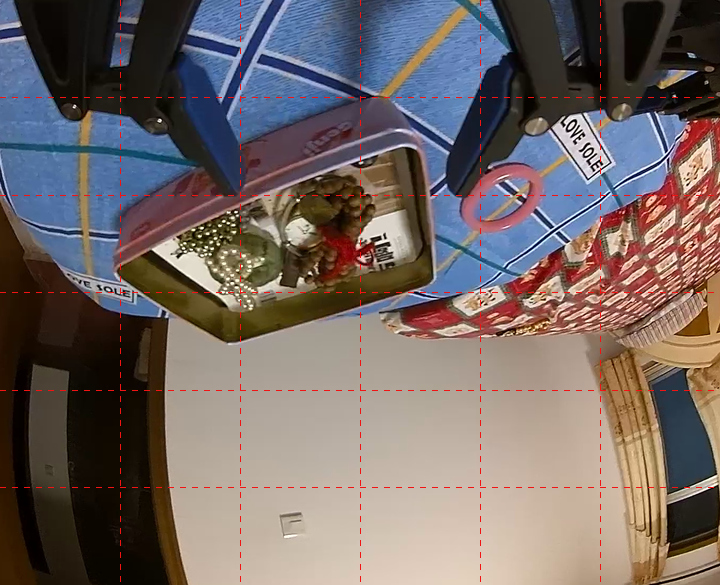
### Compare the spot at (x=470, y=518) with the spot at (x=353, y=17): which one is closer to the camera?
the spot at (x=353, y=17)

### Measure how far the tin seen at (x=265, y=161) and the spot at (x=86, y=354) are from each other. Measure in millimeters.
2897 mm

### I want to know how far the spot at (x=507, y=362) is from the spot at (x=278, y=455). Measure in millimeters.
1516 mm

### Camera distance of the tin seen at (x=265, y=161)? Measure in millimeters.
152 mm

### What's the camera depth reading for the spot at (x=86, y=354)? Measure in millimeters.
1935 mm

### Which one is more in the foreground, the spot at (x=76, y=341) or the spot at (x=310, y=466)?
the spot at (x=310, y=466)

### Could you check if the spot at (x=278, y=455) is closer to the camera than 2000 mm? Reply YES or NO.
YES

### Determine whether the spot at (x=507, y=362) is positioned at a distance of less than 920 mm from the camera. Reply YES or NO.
NO

